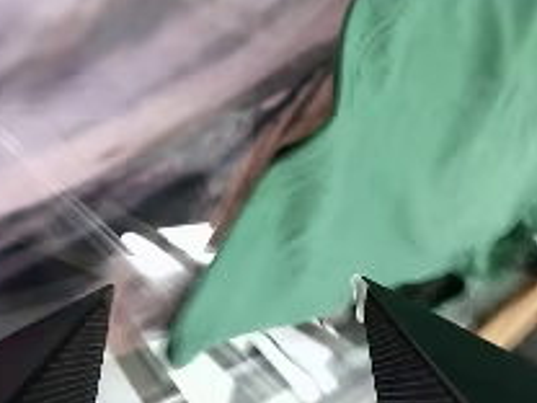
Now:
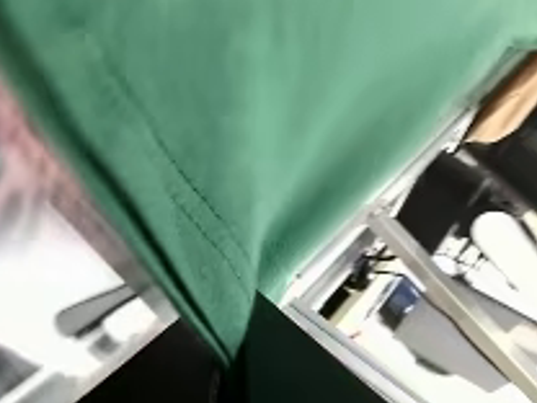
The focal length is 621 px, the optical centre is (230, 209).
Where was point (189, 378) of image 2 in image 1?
on the gripper
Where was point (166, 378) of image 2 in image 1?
on the gripper
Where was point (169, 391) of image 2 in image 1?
on the gripper
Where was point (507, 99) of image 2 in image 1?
[503, 319]
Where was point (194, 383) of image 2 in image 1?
on the gripper
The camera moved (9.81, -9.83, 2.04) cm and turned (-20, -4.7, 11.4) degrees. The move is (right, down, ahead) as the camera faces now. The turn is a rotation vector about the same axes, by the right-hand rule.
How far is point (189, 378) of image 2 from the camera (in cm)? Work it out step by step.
Same point in image 1: it moves with the camera, so can't triangulate
Estimated depth ≈ 11.9 cm
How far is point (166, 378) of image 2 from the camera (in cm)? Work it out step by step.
Same point in image 1: it moves with the camera, so can't triangulate
Estimated depth ≈ 12.0 cm
